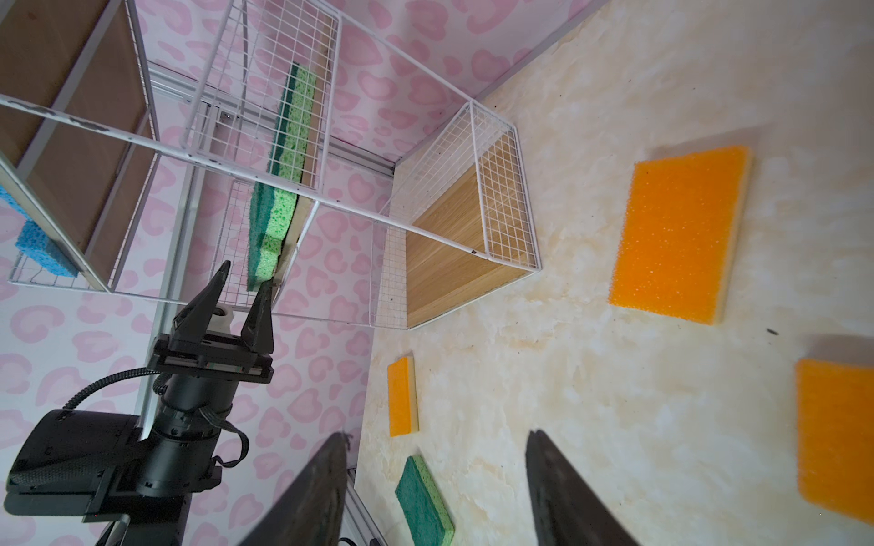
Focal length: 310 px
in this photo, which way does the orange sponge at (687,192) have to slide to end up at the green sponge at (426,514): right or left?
left
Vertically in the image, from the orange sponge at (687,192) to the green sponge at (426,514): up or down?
down
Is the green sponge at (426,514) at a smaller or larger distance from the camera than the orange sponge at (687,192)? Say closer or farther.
farther
